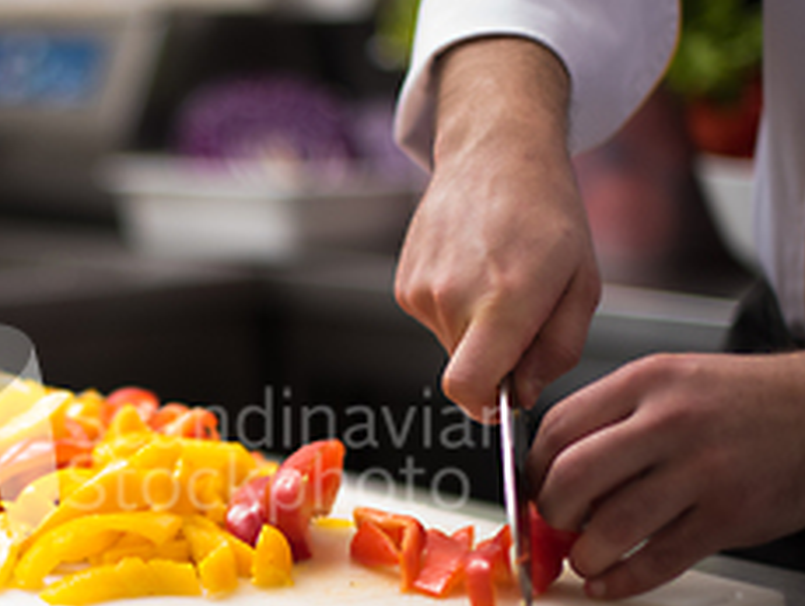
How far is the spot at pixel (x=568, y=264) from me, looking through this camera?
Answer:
94.1 centimeters
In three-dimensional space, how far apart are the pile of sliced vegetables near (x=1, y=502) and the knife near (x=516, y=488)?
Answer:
21.7 centimeters
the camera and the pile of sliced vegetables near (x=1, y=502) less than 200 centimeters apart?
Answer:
yes
